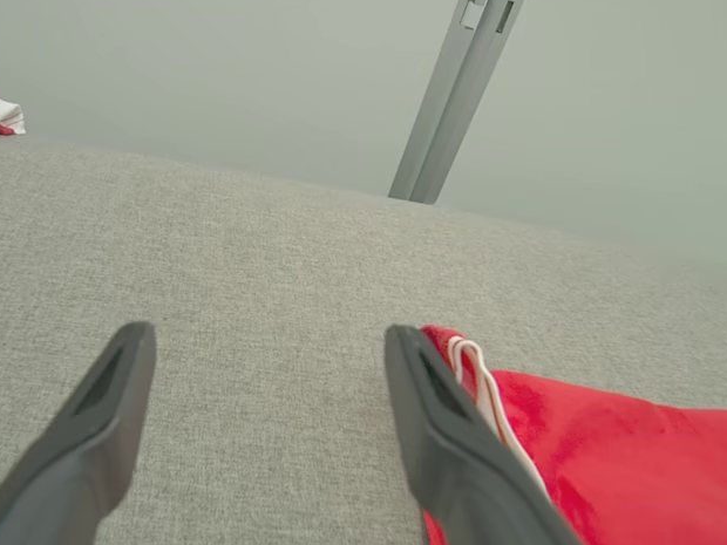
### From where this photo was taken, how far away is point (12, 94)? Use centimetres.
approx. 64 centimetres

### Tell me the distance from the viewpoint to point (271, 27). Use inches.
approx. 26 inches

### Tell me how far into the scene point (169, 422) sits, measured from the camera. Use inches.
approx. 8 inches

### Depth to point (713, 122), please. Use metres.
approx. 0.86 metres

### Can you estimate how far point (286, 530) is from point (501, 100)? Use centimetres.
approx. 69 centimetres

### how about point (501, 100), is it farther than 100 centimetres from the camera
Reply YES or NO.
NO

